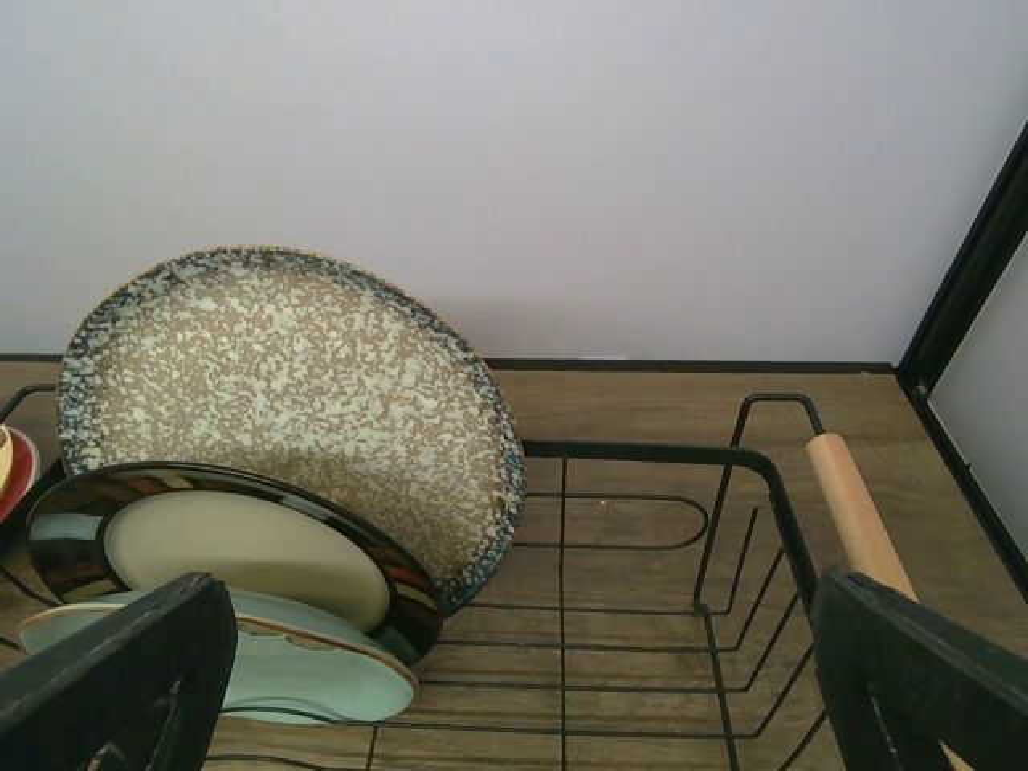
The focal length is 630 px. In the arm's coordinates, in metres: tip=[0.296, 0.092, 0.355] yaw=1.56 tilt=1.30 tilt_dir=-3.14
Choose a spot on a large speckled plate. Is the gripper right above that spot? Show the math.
Large speckled plate: pixel (277, 362)
Where the gripper would land: below the image
Gap right in the image ~ -0.140 m
Gap up in the image ~ 0.219 m
Image right, in the arm's axes = (cos(yaw), sin(yaw)) = (cos(1.56), sin(1.56)) = (0.011, 1.000)
Image up, in the arm's axes = (-sin(yaw), cos(yaw)) = (-1.000, 0.011)
Move = gap right * image right + gap up * image up = -0.140 * (0.011, 1.000) + 0.219 * (-1.000, 0.011) = (-0.221, -0.138) m
Target = tip + move = (0.296, 0.092) + (-0.221, -0.138) = (0.075, -0.046) m
Length of the move = sqrt((-0.221)**2 + (-0.138)**2) = 0.261 m
Lined up (within 0.02 m)? 0.261 >= 0.02, so no
